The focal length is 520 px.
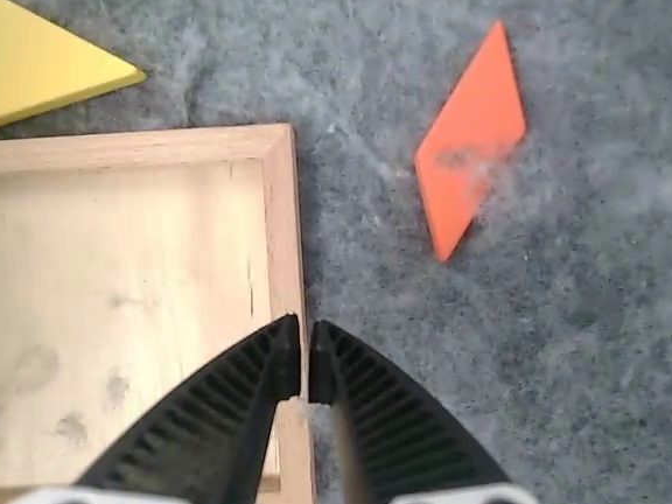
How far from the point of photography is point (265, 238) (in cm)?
17.0

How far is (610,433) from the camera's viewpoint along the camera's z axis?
17.0 cm

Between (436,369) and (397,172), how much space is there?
6.6cm

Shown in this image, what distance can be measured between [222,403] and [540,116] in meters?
0.132

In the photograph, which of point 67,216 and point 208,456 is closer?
point 208,456

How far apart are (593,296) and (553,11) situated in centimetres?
9.3

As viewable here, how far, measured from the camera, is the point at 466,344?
17.1 cm

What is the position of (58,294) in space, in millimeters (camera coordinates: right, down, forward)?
(-89, 14, 171)

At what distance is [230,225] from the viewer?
171 millimetres

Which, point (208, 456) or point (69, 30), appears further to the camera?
point (69, 30)

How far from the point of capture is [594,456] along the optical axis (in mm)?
171

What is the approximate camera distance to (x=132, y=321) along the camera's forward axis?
6.73 inches

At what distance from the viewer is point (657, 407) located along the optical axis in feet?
0.558

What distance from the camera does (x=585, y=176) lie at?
16.9 cm

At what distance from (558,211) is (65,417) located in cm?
17.2

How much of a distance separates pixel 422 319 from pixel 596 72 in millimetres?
97

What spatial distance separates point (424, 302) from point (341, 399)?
0.072 metres

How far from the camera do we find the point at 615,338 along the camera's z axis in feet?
0.556

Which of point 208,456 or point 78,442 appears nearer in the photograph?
point 208,456

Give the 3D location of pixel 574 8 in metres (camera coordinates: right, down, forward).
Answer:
(0.076, -0.078, 0.168)

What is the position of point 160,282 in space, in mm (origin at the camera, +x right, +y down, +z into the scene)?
(-57, 10, 171)
